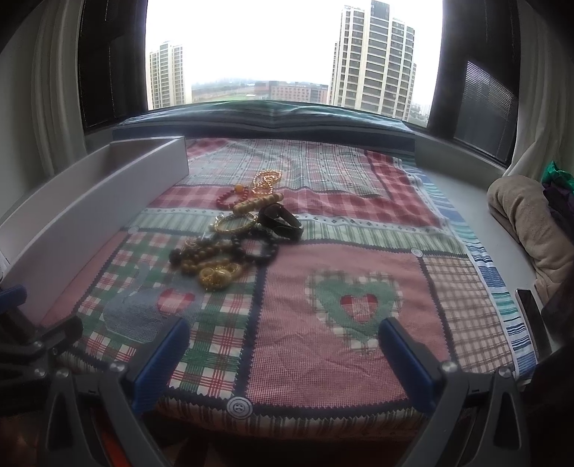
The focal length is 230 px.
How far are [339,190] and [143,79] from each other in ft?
3.17

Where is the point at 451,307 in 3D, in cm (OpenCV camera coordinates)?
(23.4, 9.9, 25.0)

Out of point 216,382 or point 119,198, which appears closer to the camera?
point 216,382

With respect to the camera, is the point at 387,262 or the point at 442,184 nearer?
the point at 387,262

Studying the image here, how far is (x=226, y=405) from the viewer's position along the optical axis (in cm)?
15.3

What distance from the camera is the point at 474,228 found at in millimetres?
423

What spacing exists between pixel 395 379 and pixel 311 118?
28.50 inches

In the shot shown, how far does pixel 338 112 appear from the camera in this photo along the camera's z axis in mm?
707

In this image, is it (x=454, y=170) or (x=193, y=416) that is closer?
(x=193, y=416)

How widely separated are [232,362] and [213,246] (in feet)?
0.55

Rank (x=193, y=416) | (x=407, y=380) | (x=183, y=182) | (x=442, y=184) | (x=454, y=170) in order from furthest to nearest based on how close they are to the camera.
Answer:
(x=454, y=170) > (x=442, y=184) > (x=183, y=182) > (x=193, y=416) > (x=407, y=380)

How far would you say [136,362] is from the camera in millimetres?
61

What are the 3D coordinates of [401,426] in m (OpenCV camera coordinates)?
(0.115, 0.186, 0.143)

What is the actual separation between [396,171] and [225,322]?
23.39 inches

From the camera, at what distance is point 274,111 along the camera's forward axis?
2.225 feet

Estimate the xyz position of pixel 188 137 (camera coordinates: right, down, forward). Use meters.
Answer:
(-0.345, -0.345, 0.712)

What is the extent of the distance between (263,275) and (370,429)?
0.710 ft

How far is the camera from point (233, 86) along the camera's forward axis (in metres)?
0.75

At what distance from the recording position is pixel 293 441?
14.9 centimetres

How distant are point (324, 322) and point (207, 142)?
66.4 cm

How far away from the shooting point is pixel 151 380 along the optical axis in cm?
6.0

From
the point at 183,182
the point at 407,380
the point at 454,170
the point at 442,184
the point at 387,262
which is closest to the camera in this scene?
the point at 407,380

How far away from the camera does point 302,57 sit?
67.4 centimetres
